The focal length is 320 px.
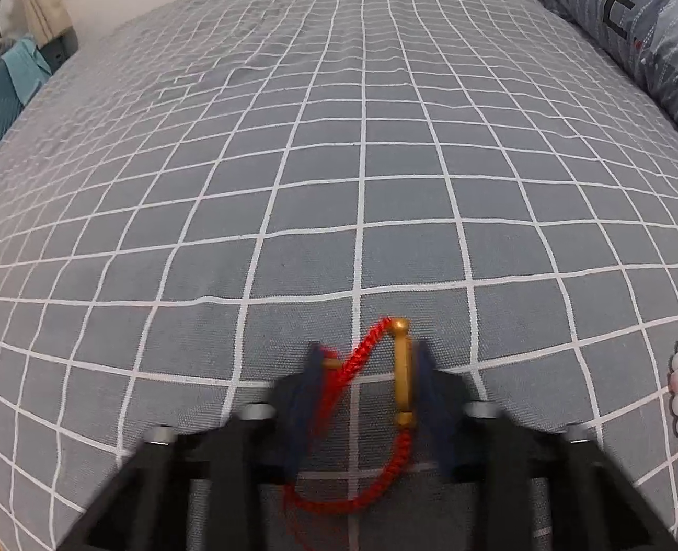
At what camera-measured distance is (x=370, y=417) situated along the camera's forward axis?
10.5 cm

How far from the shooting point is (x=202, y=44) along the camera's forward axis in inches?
16.20

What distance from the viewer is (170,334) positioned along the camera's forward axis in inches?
5.10

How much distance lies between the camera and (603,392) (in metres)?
0.095

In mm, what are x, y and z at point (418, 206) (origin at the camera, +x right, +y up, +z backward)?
(41, 36, -162)

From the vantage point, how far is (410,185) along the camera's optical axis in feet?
0.566

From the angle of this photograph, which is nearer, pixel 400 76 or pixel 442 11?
pixel 400 76

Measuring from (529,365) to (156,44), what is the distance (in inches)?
30.68

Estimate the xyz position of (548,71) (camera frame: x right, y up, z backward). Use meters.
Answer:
(0.272, 0.278, -0.297)

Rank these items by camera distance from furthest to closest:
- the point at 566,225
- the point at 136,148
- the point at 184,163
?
the point at 136,148
the point at 184,163
the point at 566,225

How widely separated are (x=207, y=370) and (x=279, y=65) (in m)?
0.332

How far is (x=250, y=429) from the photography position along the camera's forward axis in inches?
2.77

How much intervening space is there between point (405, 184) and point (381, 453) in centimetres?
13.7

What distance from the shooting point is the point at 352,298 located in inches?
5.24

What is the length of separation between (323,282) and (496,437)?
0.312 ft

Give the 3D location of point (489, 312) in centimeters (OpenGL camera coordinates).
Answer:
(6.3, -1.6, -12.4)

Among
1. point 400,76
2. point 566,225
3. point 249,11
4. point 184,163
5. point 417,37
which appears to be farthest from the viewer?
point 249,11

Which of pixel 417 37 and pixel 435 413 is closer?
pixel 435 413

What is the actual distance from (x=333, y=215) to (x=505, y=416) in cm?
12.3

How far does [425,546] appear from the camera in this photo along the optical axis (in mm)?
76

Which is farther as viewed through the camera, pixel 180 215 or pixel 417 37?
pixel 417 37

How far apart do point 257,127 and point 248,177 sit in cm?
6.5

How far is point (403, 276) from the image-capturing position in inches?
5.42
